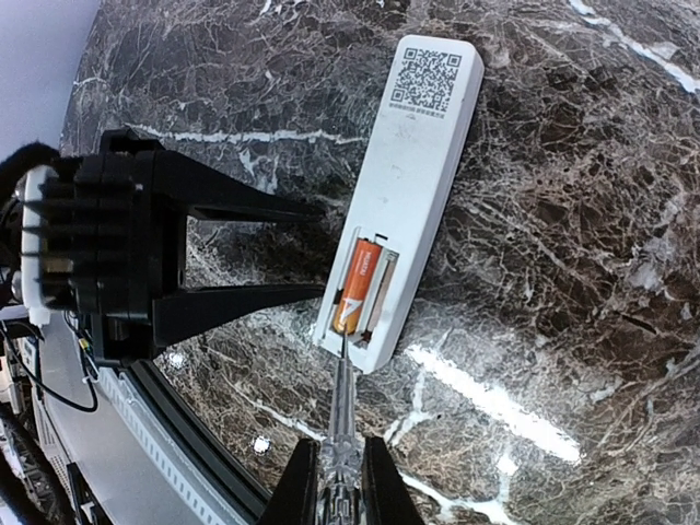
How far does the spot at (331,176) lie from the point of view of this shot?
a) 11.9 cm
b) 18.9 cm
b

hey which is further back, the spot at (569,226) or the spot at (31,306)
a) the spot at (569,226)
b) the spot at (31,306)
a

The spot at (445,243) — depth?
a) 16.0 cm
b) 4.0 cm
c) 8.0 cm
a

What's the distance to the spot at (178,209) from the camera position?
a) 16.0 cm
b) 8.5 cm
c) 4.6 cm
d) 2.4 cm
a

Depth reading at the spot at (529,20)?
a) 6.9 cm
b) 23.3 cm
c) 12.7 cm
c

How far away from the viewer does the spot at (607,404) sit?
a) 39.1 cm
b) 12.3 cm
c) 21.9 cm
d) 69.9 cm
b

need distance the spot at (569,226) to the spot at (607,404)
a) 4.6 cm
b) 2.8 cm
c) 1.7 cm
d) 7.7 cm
d

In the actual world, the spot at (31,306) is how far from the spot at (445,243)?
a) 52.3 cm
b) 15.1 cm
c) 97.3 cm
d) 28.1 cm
b

